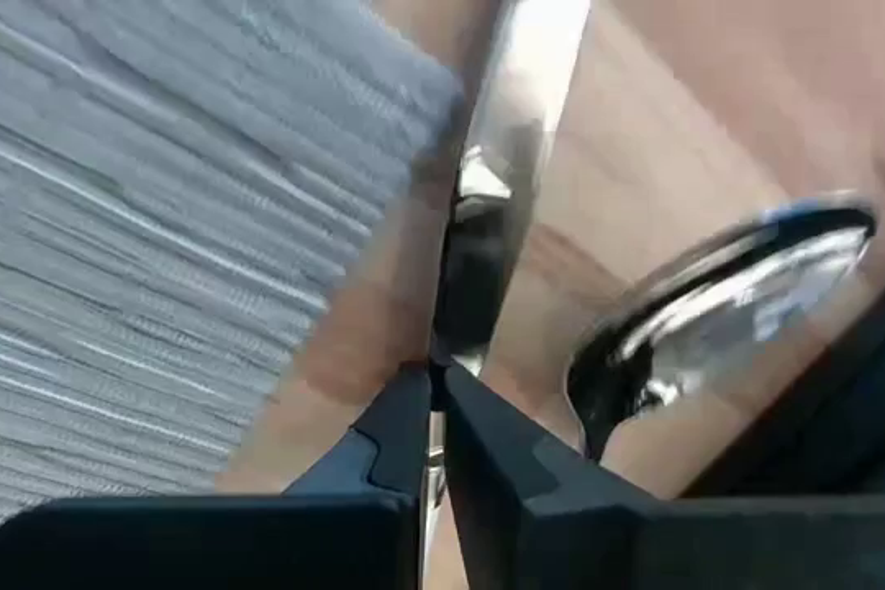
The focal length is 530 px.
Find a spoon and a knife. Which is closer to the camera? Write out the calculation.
Spoon: at (721, 312), depth ~ 12.0 cm
Knife: at (492, 195), depth ~ 9.8 cm
Comparison: 9.8 < 12.0
Closer to the camera: knife
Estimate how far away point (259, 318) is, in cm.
10.5
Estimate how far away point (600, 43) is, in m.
0.096
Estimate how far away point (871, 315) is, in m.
0.141
